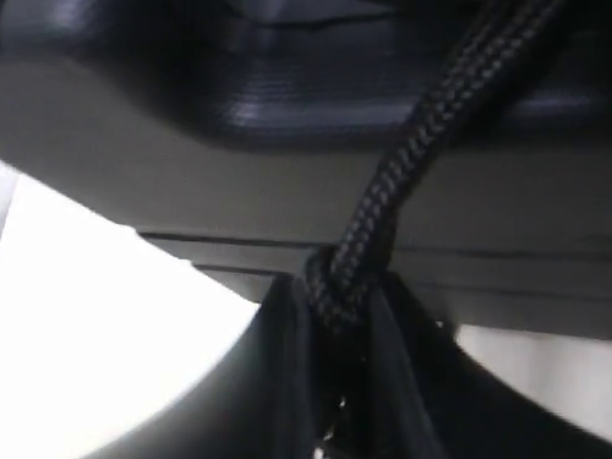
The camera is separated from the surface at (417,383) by 7.8 cm.
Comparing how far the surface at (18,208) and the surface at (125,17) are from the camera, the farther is the surface at (18,208).
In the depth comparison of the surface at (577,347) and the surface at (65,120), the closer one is the surface at (65,120).
